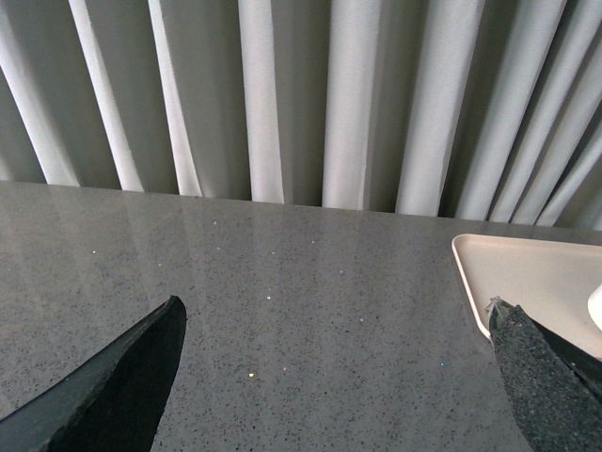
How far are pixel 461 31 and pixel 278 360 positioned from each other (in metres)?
0.466

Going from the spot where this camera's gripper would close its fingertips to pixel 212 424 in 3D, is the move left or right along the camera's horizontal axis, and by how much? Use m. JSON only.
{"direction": "left", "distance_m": 0.086}

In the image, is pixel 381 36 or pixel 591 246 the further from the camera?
pixel 591 246

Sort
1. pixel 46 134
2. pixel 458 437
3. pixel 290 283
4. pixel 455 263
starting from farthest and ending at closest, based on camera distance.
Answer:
1. pixel 46 134
2. pixel 455 263
3. pixel 290 283
4. pixel 458 437

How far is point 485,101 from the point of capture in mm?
550

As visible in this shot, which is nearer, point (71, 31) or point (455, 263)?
point (455, 263)

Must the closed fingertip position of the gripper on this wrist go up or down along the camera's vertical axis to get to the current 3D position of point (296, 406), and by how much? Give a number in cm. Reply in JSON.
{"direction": "down", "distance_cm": 13.8}

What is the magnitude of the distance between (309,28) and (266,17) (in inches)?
2.71

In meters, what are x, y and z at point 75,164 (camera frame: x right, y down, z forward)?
(-0.431, -0.129, 0.715)

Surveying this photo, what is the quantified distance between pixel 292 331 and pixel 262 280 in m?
0.100

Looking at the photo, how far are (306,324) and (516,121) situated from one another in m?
0.413

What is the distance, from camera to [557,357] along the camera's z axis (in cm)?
7.5

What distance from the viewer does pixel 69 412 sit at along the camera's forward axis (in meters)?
0.061

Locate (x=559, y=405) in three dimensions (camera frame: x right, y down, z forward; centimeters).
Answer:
(5.2, 3.5, 7.5)

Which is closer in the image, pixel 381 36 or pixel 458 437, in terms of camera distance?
pixel 458 437

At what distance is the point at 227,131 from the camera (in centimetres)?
64.7

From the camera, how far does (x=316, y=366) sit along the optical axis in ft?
1.243

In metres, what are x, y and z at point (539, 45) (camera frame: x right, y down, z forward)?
(0.301, -0.234, 0.468)

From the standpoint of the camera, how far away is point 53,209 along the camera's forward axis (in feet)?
2.144

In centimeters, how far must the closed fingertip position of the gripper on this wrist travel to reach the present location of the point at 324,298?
37.1

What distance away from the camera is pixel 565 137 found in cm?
52.8

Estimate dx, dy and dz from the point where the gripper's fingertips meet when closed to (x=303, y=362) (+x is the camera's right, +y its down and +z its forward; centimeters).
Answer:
(-0.6, 11.2, 28.1)

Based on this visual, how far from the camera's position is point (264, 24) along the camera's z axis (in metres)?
0.514

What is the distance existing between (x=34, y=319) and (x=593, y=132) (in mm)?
773

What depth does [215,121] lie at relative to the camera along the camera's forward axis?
0.627 metres

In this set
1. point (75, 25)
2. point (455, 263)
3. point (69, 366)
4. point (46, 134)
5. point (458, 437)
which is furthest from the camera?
point (46, 134)

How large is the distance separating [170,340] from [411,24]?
56.4cm
